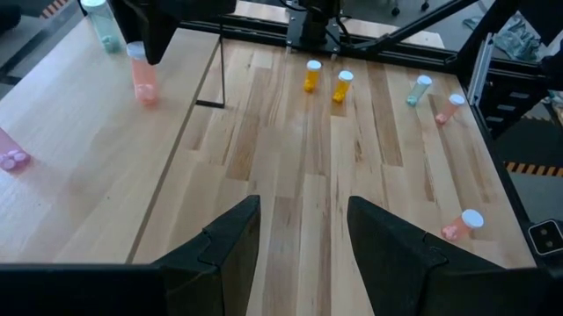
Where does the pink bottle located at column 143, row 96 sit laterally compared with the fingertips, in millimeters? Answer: Measured sideways from the fingers, the position of the pink bottle located at column 143, row 96 is 174 millimeters to the left.
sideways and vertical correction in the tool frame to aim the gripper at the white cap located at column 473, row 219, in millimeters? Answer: To line the gripper up with the white cap located at column 473, row 219 in its own frame, it should move 253 millimeters to the right and 156 millimeters down.
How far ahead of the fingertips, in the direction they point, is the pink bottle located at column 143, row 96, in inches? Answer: The fingertips would draw even with the pink bottle located at column 143, row 96 after a forward move of 9.4 inches.
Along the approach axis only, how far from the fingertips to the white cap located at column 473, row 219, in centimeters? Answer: Only counting the approach direction, the white cap located at column 473, row 219 is forward of the fingertip plane by 24.4 centimeters.
